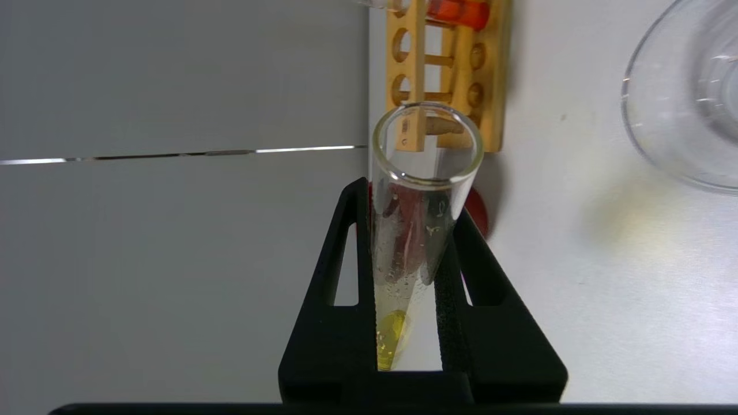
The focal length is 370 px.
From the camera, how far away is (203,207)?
0.415 meters

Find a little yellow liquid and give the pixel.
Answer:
[392, 337]

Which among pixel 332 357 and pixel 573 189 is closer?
pixel 332 357

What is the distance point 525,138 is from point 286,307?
35.5 cm

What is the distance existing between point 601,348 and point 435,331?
18.2 cm

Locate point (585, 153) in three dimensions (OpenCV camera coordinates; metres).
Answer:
(0.141, -0.033, 0.236)

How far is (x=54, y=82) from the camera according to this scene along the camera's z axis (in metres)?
0.336

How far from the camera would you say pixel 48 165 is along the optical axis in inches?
13.64

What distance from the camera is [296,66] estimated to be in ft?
1.404

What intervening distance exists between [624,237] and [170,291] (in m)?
0.429

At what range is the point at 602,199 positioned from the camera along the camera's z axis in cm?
23.1

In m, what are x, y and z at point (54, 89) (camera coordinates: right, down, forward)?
(-0.284, -0.106, 0.337)

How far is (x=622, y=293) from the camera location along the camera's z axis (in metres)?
0.226

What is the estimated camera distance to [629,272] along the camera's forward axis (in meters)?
0.222

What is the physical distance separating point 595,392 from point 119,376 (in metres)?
0.460

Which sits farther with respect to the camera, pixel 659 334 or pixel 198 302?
pixel 198 302

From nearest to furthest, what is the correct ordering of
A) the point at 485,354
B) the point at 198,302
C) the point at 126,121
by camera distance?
1. the point at 485,354
2. the point at 126,121
3. the point at 198,302

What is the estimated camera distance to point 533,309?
0.939 feet
